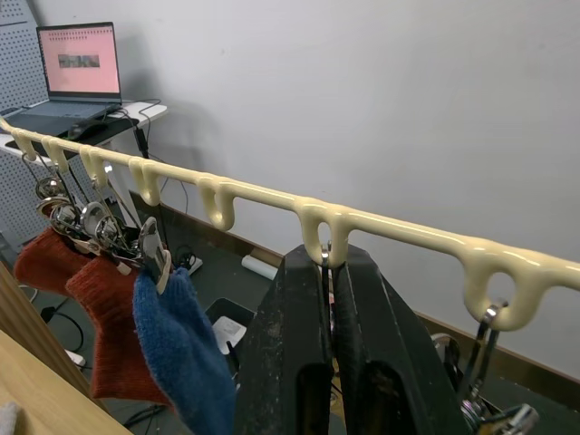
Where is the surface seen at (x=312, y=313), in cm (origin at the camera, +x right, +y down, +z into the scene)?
(0.4, 1.8, 6.8)

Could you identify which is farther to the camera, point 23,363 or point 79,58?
point 79,58

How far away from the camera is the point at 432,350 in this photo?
64mm

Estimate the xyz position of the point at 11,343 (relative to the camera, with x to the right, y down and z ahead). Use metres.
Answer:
(-0.271, 0.117, 0.331)

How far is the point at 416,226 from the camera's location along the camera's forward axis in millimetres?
81

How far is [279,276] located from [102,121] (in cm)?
112.0

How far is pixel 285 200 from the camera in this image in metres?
0.095

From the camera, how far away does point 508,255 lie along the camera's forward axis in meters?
0.075

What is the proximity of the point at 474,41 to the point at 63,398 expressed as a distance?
76.9 cm

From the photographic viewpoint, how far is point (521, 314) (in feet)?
0.253

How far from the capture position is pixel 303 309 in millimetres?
69

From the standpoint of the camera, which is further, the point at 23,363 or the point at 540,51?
the point at 540,51

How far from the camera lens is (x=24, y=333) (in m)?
0.473

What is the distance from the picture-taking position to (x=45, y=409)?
0.300m

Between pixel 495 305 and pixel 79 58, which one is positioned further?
pixel 79 58

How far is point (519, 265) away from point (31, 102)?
159.9 centimetres

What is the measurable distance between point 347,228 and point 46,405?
35.2cm
